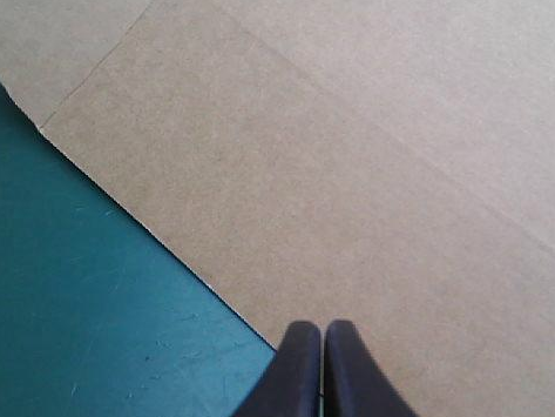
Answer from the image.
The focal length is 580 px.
Operator: Tell me the distance from the viewpoint to the spot at pixel (6, 325). Reply in plain English.
Robot: Depth: 0.25m.
Operator: Work out how far the spot at pixel (89, 369) is from the camera's viewpoint. Reply in plain English.
Robot: About 0.24m from the camera.
Operator: Pick the nearer of the spot at pixel (142, 277) and the spot at pixel (259, 414). Reply in plain English.
Robot: That's the spot at pixel (259, 414).
Operator: What's the camera's distance to the spot at pixel (289, 371)? Reply in plain English.
Robot: It's roughly 0.10m from the lens.
Operator: Need depth of the spot at pixel (311, 370) from the camera. Reply in plain English.
Robot: Depth: 0.10m.
